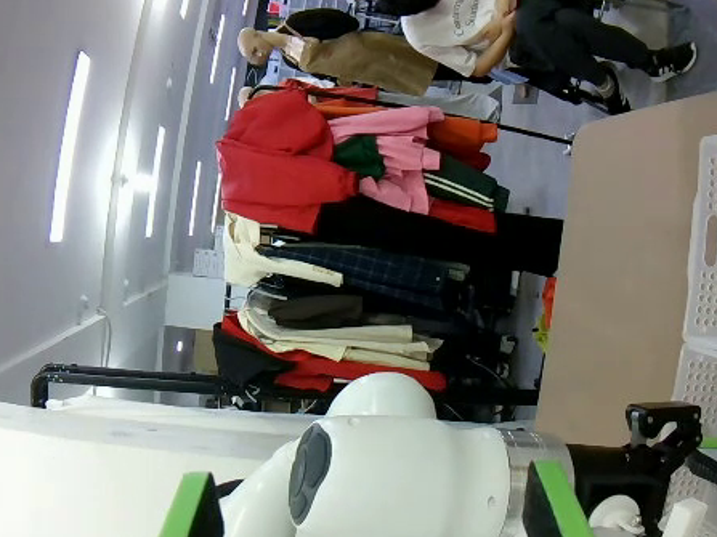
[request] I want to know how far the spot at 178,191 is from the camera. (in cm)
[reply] approximately 552.8cm
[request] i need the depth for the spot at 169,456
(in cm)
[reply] approximately 173.6cm
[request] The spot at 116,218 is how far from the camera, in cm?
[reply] approximately 393.8cm
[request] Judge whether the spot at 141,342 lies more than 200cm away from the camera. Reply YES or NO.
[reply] YES
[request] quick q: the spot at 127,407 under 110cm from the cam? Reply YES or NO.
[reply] NO
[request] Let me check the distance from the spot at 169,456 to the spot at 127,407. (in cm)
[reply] approximately 55.2cm
